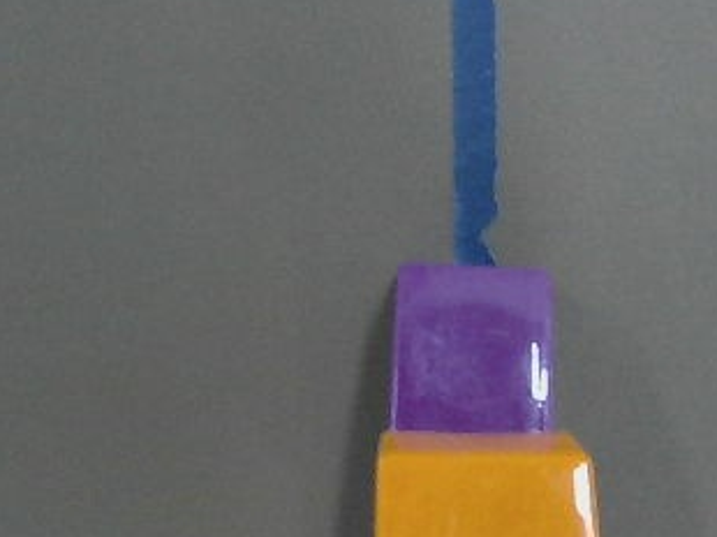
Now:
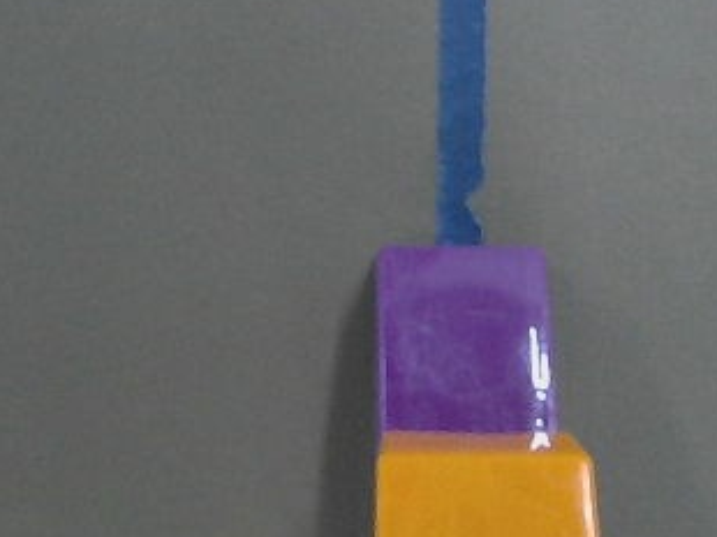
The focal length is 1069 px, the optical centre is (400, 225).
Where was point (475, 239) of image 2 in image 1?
[487, 266]
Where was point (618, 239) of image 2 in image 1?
[624, 268]
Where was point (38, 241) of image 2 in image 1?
[87, 281]
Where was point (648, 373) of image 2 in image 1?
[654, 393]
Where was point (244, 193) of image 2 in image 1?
[274, 232]
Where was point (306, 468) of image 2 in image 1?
[337, 487]
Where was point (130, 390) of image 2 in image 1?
[174, 416]
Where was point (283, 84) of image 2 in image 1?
[309, 131]
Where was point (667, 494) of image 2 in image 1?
[674, 506]
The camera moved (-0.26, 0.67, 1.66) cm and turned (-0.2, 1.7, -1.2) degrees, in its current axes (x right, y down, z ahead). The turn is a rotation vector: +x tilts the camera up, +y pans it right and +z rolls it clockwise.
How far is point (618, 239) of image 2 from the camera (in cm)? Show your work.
In image 1: (624, 268)
Lens distortion: small
Corrected for the turn = (624, 268) rotated by (0.2, -1.7, 1.2) degrees = (590, 268)
Disparity in y = 268 - 239 = 29 px
Pixels from centre = 268 - 225 = 43 px
Depth = (focal length * move down - pixels from centre * move ahead) / disparity = (1069 * 0.67 - 43 * 1.66) / 29 = (716.23 - 71.38) / 29 = 644.85 / 29 = 22.2 cm
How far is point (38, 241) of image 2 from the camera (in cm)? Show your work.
In image 1: (87, 281)
Lens distortion: small
Corrected for the turn = (87, 281) rotated by (0.2, -1.7, 1.2) degrees = (51, 271)
Disparity in y = 271 - 241 = 30 px
Pixels from centre = 271 - 225 = 46 px
Depth = (focal length * move down - pixels from centre * move ahead) / disparity = (1069 * 0.67 - 46 * 1.66) / 30 = (716.23 - 76.36) / 30 = 639.87 / 30 = 21.3 cm
